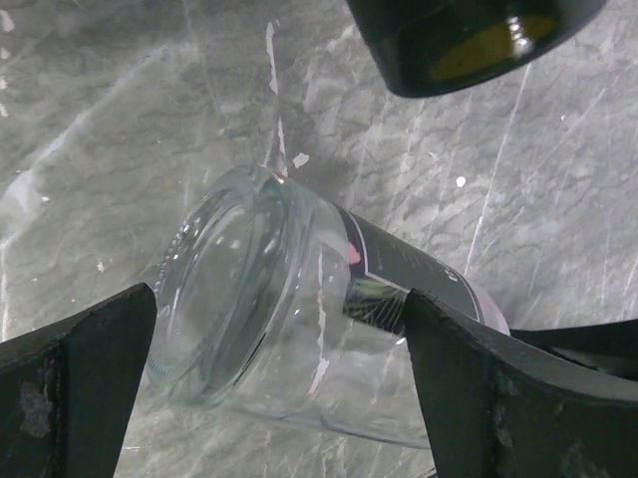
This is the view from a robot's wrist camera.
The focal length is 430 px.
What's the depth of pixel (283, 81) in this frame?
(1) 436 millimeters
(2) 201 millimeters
2
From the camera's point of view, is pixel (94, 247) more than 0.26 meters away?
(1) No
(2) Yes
1
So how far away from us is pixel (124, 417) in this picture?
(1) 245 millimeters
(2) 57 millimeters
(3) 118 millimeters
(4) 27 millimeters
3
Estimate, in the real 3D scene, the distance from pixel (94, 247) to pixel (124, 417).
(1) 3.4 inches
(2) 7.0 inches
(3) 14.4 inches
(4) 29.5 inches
1
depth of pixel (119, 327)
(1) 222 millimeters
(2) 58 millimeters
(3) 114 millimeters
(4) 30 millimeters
3
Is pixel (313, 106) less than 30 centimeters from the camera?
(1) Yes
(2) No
1
